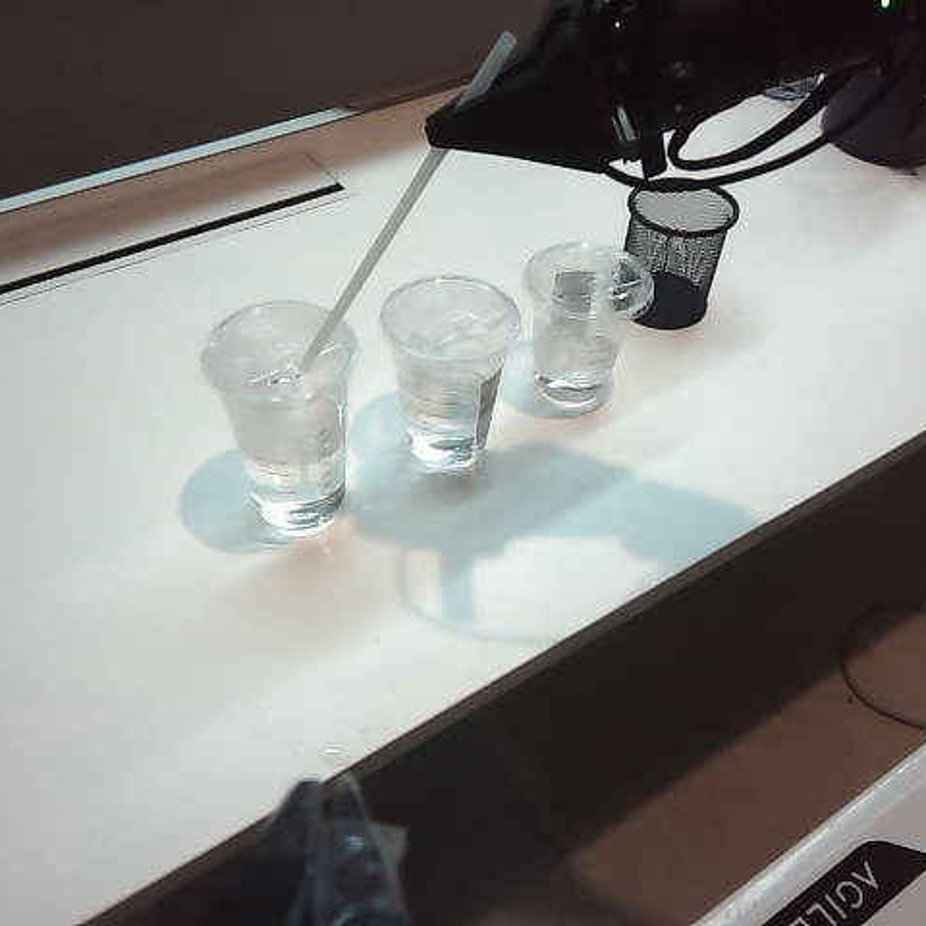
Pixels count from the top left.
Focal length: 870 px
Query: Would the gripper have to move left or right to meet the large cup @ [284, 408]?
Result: left
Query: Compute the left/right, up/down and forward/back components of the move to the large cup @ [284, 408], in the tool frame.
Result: left 0.071 m, then down 0.143 m, then forward 0.407 m
